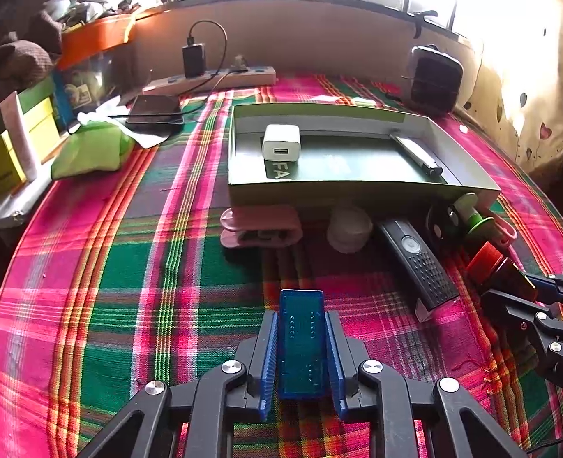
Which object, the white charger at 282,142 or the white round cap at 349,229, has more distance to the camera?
The more distant is the white charger.

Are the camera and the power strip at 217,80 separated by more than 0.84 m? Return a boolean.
false

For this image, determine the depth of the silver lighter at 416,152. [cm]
Maybe 23.9 cm.

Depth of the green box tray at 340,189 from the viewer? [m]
It's roughly 0.152 m from the lens.

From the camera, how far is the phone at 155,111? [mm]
I'd say 281 mm.

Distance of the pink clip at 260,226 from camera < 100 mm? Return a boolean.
false

